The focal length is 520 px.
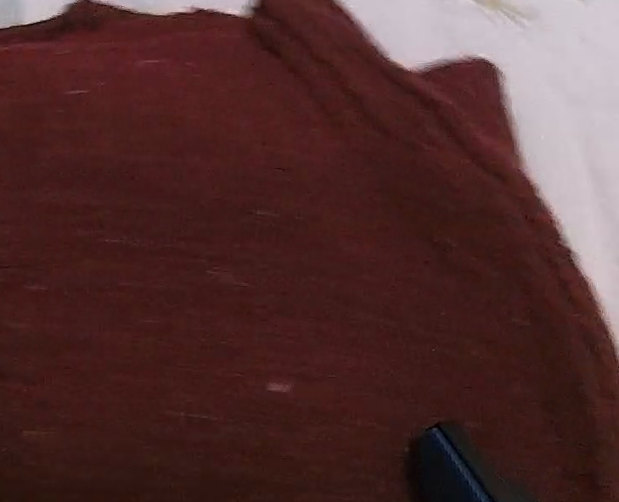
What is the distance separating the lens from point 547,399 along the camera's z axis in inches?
5.17

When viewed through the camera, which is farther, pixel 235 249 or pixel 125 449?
pixel 235 249

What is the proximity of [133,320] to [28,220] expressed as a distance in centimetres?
4.2

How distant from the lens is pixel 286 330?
0.415 feet

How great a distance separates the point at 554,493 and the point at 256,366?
0.288 feet

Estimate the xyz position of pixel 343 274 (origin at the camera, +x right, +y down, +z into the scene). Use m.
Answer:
(0.009, 0.006, 0.137)

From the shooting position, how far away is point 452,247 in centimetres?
14.7

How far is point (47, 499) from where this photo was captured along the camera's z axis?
94mm

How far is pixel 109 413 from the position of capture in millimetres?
107

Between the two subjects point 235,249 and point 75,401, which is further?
point 235,249

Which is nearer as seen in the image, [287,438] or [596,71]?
[287,438]

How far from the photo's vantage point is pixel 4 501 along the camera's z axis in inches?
3.62

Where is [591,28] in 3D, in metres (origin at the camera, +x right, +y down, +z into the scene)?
(0.208, -0.156, 0.311)

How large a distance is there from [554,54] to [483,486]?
268 millimetres

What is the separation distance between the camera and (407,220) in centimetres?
14.8

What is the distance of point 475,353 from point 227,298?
0.07 metres

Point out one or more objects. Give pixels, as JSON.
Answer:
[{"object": "sleeve", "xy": [348, 57]}]

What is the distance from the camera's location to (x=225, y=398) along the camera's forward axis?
114 millimetres
